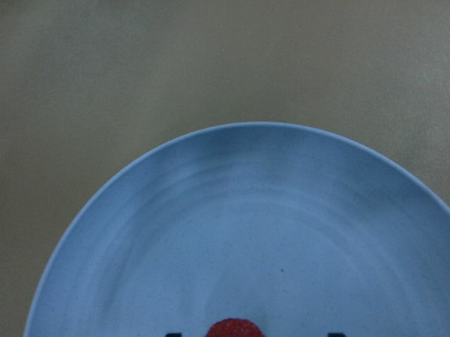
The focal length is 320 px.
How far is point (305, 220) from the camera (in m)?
0.18
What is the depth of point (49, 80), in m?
0.27
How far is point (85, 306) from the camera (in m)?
0.17
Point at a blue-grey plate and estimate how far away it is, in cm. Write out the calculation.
Position in the image: (285, 227)
Edge pixels: (237, 123), (237, 316)
Span in the image = 316 - 123 = 193 px
Physical span ≈ 10.4 cm
Depth = focal length × physical span / span in the image = 320 × 10.4 / 193 = 17.2 cm
